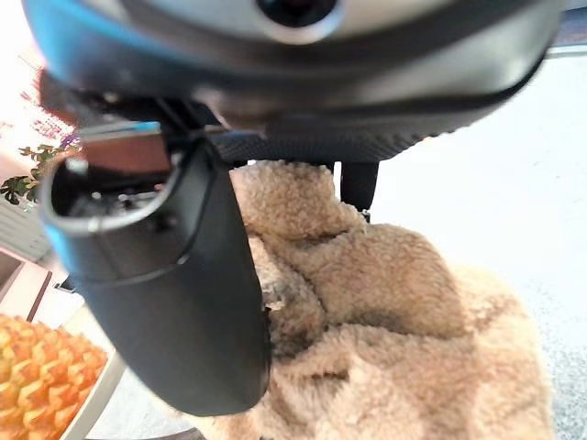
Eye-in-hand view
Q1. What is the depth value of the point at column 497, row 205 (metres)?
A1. 0.486 m

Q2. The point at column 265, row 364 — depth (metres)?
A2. 0.074 m

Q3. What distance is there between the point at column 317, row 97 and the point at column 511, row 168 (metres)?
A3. 0.617 m

